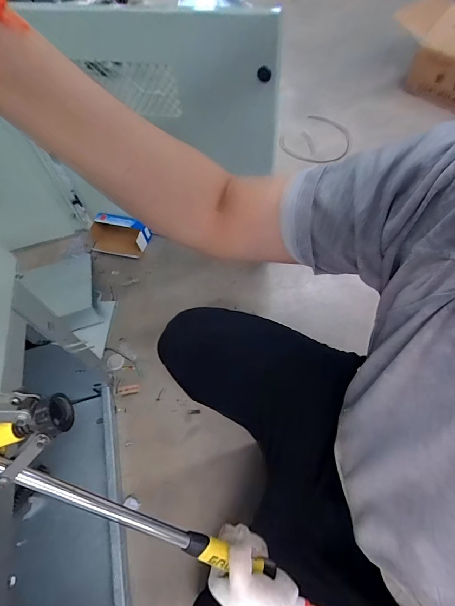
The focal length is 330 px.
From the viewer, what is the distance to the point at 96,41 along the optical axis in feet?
2.67

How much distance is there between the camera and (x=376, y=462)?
0.39 meters

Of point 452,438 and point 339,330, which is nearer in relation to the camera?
point 452,438

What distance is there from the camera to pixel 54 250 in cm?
138.3

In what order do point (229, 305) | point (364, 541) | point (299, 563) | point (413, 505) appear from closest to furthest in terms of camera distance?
point (413, 505)
point (364, 541)
point (299, 563)
point (229, 305)

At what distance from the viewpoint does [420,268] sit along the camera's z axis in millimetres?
264

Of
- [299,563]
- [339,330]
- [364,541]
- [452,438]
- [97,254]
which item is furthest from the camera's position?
[97,254]

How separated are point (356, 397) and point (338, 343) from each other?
2.359 ft

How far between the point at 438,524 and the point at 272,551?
369 mm

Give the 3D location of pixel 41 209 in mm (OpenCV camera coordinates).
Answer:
(-788, -398, 1396)

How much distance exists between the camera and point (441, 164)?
0.23 metres

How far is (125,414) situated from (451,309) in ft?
3.11

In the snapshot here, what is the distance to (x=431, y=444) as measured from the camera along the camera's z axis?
0.27 metres

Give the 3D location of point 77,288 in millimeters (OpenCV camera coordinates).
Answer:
(-555, -55, 1223)

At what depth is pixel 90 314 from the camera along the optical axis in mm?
1163

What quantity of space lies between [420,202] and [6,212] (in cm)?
161.0

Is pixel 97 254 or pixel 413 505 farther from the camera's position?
pixel 97 254

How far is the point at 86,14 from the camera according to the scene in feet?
2.50

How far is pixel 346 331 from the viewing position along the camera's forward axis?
1.11m

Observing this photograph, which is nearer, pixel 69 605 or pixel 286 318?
pixel 69 605

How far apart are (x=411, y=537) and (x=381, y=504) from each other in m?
0.07

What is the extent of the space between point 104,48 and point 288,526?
1.11 m

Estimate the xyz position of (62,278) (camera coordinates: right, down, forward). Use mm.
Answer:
(-629, -93, 1253)
